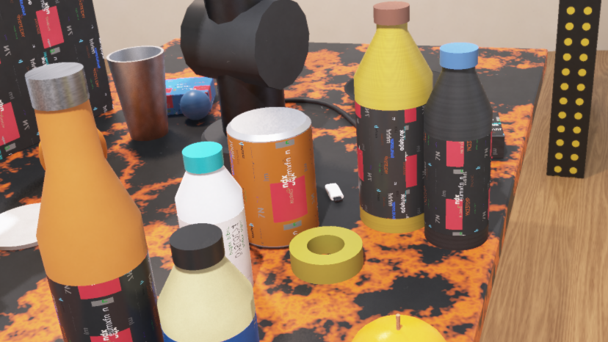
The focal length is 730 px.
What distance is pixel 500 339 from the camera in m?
1.681

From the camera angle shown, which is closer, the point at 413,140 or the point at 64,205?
the point at 64,205

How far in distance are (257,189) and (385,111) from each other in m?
0.127

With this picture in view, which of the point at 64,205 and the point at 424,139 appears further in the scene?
the point at 424,139

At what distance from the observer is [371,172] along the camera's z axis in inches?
25.18

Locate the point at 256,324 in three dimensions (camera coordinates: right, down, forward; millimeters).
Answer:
(-28, 91, 434)

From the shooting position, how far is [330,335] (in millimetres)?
533

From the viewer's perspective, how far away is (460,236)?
616mm

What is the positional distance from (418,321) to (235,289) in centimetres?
11.7

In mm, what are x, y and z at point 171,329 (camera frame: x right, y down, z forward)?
(-75, 90, 410)

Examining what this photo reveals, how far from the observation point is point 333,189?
28.84 inches

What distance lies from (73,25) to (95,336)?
61.3 cm

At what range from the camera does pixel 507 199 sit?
0.698 meters

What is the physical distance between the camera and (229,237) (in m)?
0.554

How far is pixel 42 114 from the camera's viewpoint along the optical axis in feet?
1.250

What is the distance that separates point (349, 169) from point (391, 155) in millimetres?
165

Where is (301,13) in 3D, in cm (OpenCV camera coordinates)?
(-0.3, -16.5, 76.2)

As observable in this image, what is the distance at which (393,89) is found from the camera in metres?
0.597

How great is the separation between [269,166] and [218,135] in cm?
21.4

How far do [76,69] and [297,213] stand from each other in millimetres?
289
